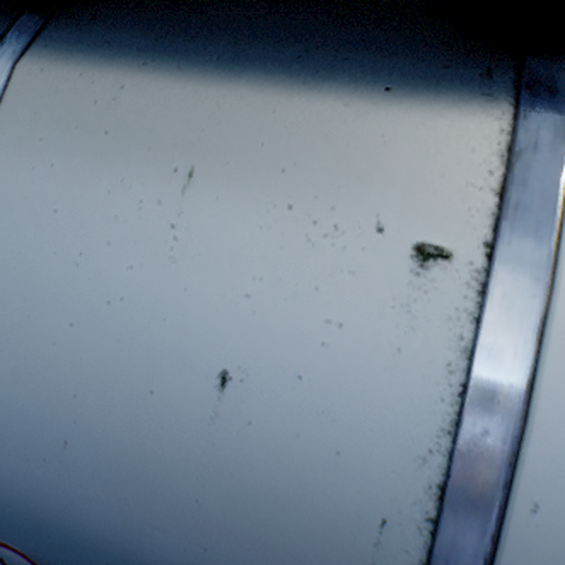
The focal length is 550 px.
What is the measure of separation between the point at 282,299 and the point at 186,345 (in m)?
0.29

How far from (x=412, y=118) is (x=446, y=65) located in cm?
20

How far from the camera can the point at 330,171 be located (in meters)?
1.38

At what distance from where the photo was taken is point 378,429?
53.4 inches

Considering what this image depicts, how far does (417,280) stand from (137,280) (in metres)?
0.74

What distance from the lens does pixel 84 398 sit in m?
1.58

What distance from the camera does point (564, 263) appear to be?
1.24 m

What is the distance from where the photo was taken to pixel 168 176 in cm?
147

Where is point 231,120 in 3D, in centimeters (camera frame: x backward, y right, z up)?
(-146, -14, 45)

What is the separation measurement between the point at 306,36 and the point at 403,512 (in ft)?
4.22

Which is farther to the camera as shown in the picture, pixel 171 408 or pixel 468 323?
pixel 171 408

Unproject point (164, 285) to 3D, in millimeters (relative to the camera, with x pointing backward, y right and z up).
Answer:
(-1465, -319, -2)

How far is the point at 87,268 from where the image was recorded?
1.52 meters

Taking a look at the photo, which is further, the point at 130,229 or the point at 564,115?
the point at 130,229

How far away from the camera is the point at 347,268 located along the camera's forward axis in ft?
4.42

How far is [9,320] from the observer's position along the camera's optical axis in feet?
5.29

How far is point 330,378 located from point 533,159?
71cm

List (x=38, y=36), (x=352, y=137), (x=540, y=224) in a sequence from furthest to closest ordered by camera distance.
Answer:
(x=38, y=36) → (x=352, y=137) → (x=540, y=224)

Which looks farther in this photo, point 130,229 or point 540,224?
point 130,229

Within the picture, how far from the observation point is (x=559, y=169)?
4.16 feet

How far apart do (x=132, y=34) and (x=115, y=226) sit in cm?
65

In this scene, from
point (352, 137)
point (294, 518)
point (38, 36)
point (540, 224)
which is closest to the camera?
point (540, 224)

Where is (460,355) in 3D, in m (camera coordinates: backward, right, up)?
(-1.29, 0.40, -0.16)
